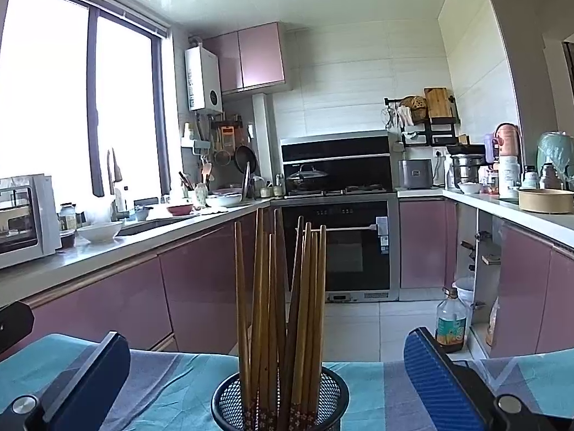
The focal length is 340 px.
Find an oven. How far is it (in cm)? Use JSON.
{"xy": [362, 223], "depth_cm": 223.2}
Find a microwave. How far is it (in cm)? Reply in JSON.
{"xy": [1, 223], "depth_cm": 70.0}
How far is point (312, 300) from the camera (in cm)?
23.8
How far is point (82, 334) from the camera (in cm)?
76.6
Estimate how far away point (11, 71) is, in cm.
106.5
